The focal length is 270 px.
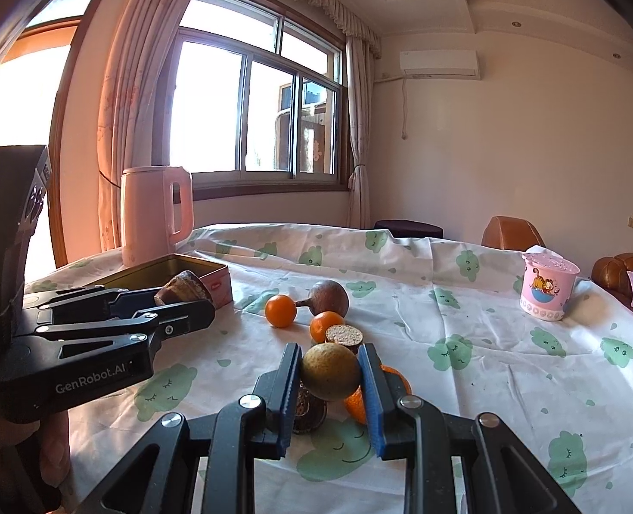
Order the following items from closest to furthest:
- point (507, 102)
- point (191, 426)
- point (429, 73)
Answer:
point (191, 426) → point (507, 102) → point (429, 73)

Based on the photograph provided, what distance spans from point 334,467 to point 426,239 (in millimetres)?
438

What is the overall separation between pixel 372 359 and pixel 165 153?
4.561ft

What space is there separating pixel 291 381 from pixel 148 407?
15.1 cm

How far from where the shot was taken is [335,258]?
0.473 metres

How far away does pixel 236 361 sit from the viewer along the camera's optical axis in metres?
0.217

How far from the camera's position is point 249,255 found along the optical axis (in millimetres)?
494

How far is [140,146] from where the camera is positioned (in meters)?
0.918

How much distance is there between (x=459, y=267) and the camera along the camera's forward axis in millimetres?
405

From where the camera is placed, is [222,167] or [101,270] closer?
[101,270]

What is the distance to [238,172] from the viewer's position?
1554 mm

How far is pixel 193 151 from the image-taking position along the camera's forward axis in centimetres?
131.4

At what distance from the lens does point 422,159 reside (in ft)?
7.512

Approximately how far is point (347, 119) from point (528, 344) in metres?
2.503

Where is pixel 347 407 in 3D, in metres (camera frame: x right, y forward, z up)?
(0.020, 0.152, -0.098)

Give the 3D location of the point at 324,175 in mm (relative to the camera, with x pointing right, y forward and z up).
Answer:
(70, 2259, 722)

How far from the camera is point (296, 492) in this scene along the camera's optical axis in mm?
100

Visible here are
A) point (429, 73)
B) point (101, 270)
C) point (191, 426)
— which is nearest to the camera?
point (191, 426)

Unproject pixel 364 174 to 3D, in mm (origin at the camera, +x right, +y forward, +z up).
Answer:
(442, 2395, 782)

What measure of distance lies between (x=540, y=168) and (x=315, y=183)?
2.036m

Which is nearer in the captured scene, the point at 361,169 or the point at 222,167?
the point at 222,167

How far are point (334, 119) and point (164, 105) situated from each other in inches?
63.41

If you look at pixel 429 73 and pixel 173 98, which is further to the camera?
pixel 429 73
